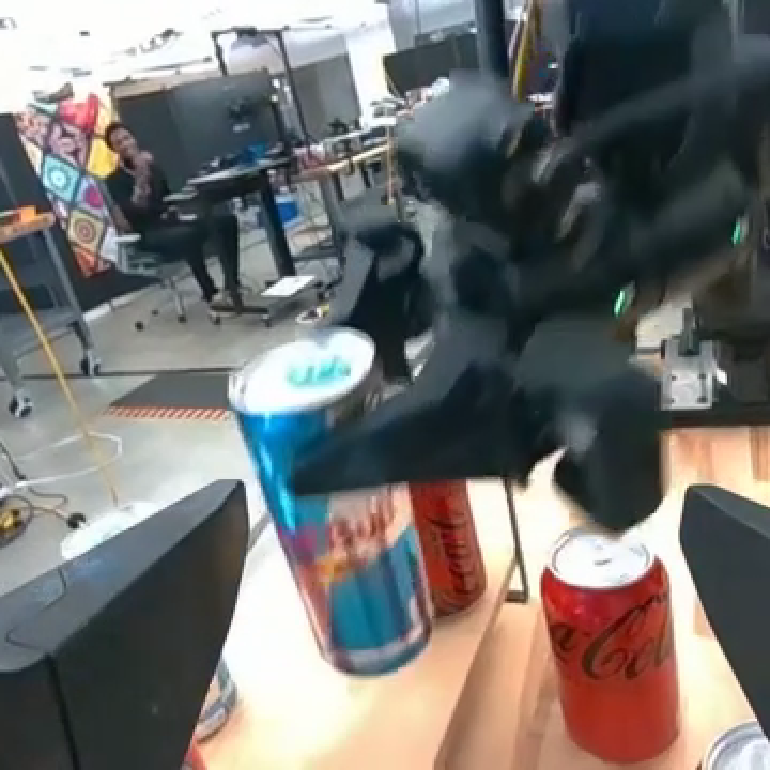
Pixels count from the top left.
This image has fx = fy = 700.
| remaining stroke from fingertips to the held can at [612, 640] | 7.1 inches |
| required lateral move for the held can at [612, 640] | Right |
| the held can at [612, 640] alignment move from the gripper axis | Right by 3.6 inches; down by 6.9 inches |
